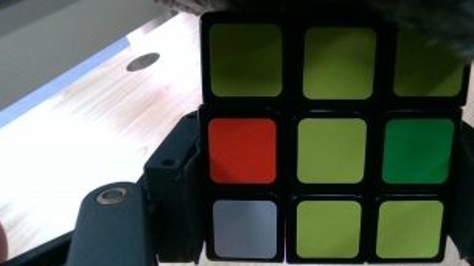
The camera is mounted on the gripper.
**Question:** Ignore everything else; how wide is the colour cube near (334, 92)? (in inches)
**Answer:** Close to 2.4 in.

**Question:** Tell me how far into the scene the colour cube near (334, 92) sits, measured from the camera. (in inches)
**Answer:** 3.1 in, roughly.

